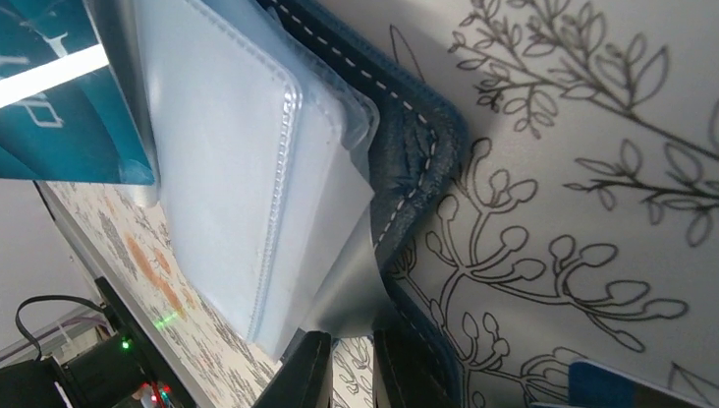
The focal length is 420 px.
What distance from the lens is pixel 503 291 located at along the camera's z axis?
0.222ft

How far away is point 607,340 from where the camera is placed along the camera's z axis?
0.058 meters

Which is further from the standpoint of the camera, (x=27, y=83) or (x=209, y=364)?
(x=209, y=364)

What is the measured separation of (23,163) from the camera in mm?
117

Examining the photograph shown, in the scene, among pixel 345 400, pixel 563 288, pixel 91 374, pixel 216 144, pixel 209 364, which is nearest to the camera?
pixel 563 288

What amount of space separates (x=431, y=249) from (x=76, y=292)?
2.686 feet

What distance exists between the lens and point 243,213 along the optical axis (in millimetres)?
85

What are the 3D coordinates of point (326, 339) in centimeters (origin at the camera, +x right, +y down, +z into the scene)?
(-0.7, 2.8, 8.7)

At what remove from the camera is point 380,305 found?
0.081 meters

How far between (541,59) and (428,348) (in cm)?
5.9

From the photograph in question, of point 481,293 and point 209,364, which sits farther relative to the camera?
point 209,364

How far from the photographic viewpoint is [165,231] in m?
0.200

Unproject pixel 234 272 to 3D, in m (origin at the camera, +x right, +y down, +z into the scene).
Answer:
(-0.031, 0.017, 0.102)

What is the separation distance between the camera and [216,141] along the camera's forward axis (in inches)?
3.15

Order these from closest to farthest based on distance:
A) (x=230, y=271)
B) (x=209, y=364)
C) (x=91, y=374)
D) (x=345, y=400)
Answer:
(x=230, y=271) < (x=345, y=400) < (x=209, y=364) < (x=91, y=374)

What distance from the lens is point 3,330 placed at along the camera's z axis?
0.641 m

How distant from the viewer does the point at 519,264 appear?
2.48 inches

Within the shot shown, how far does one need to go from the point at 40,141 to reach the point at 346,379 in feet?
0.356

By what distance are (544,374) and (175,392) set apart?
1.337 ft

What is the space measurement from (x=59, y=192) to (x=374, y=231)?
0.505 meters

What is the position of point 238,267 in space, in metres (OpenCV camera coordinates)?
(-0.029, 0.015, 0.099)

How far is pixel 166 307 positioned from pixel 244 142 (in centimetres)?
25.4
